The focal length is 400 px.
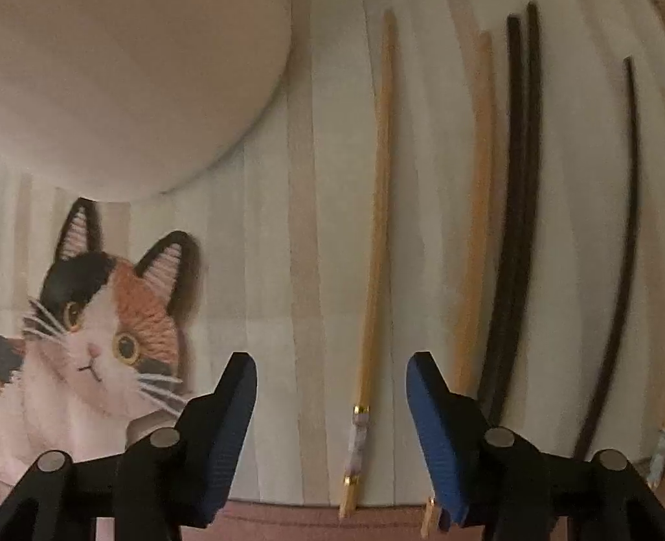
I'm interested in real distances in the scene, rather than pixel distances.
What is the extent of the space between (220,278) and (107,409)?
0.297 ft

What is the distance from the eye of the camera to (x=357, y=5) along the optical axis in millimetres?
166

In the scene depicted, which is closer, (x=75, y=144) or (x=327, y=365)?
(x=75, y=144)

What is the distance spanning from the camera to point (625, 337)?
0.141 meters

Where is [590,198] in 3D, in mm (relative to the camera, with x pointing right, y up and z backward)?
(115, 31, -147)

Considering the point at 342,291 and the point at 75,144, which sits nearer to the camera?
the point at 75,144

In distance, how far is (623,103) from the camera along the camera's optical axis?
0.487ft

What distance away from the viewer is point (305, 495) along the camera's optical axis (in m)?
0.150

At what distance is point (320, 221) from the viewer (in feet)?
0.520

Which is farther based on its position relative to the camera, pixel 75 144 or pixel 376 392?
pixel 376 392

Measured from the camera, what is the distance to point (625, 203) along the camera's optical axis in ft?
0.476

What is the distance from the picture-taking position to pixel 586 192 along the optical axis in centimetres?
14.8

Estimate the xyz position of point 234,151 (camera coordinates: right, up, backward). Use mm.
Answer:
(-43, 52, -164)

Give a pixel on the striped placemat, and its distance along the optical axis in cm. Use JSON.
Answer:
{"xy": [275, 271], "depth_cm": 15.9}

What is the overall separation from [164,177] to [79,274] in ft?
0.234

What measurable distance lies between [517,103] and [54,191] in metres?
0.240

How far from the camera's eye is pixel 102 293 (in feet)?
0.549

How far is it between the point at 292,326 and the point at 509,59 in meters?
0.159

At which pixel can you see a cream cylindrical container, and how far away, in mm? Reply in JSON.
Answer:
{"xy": [68, 11], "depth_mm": 61}
